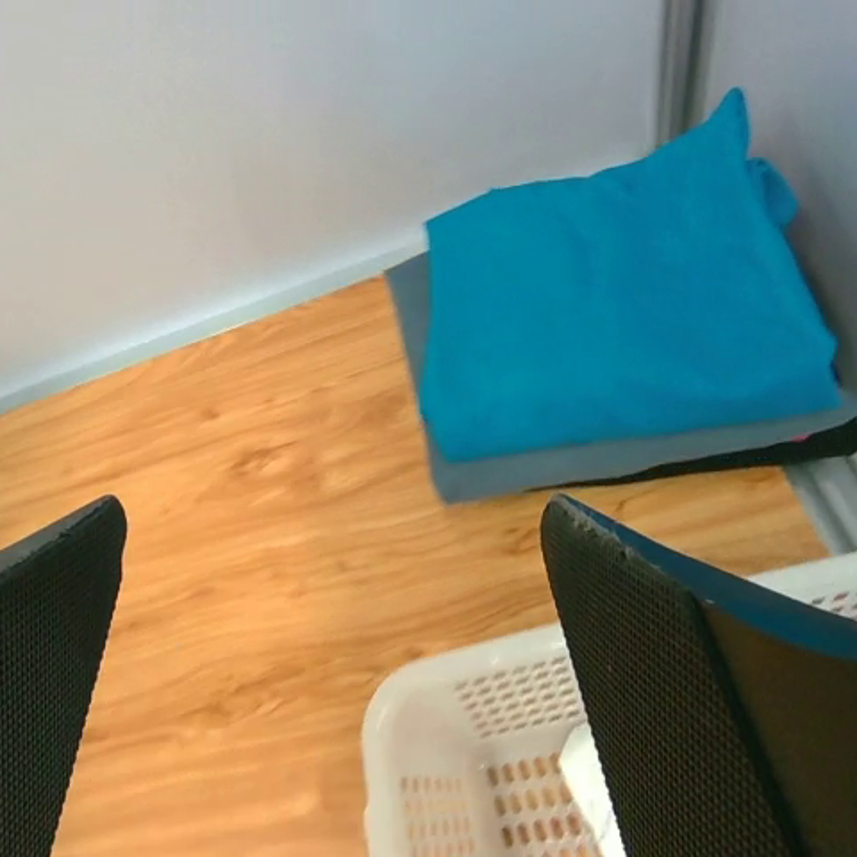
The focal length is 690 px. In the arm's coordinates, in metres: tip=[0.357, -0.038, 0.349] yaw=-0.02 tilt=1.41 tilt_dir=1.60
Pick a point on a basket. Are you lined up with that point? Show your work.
Basket: pixel (456, 716)
Where the gripper would land, going straight down: (499, 708)
Gap right in the picture ≈ -0.024 m
Gap up in the picture ≈ -0.003 m
Picture right, in the arm's axes = (cos(yaw), sin(yaw)) = (cos(-0.02), sin(-0.02)) = (1.000, -0.020)
Picture up, in the arm's axes = (-sin(yaw), cos(yaw)) = (0.020, 1.000)
Move = gap right · picture right + gap up · picture up = -0.024 · (1.000, -0.020) + (-0.003) · (0.020, 1.000) = (-0.024, -0.003) m
New position = tip + move = (0.357, -0.038) + (-0.024, -0.003) = (0.333, -0.041) m
Distance to move = √((-0.024)² + (-0.003)²) = 0.024 m
Lined up (within 0.02 m)? 0.024 ≥ 0.02, so no
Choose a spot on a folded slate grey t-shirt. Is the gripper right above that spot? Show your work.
Folded slate grey t-shirt: pixel (563, 468)
Where the gripper would land, going straight down: (499, 708)
Gap right in the picture ≈ 0.054 m
Gap up in the picture ≈ 0.130 m
Picture right, in the arm's axes = (cos(yaw), sin(yaw)) = (cos(-0.02), sin(-0.02)) = (1.000, -0.020)
Picture up, in the arm's axes = (-sin(yaw), cos(yaw)) = (0.020, 1.000)
Move = gap right · picture right + gap up · picture up = 0.054 · (1.000, -0.020) + 0.130 · (0.020, 1.000) = (0.057, 0.129) m
New position = tip + move = (0.357, -0.038) + (0.057, 0.129) = (0.414, 0.091) m
Distance to move = √(0.057² + 0.129²) = 0.141 m
Lined up (within 0.02 m)? 0.141 ≥ 0.02, so no
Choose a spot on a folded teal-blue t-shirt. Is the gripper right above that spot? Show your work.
Folded teal-blue t-shirt: pixel (616, 304)
Where the gripper would land, going straight down: (499, 708)
Gap right in the picture ≈ 0.101 m
Gap up in the picture ≈ 0.213 m
Picture right, in the arm's axes = (cos(yaw), sin(yaw)) = (cos(-0.02), sin(-0.02)) = (1.000, -0.020)
Picture up, in the arm's axes = (-sin(yaw), cos(yaw)) = (0.020, 1.000)
Move = gap right · picture right + gap up · picture up = 0.101 · (1.000, -0.020) + 0.213 · (0.020, 1.000) = (0.105, 0.211) m
New position = tip + move = (0.357, -0.038) + (0.105, 0.211) = (0.462, 0.173) m
Distance to move = √(0.105² + 0.211²) = 0.236 m
Lined up (within 0.02 m)? 0.236 ≥ 0.02, so no
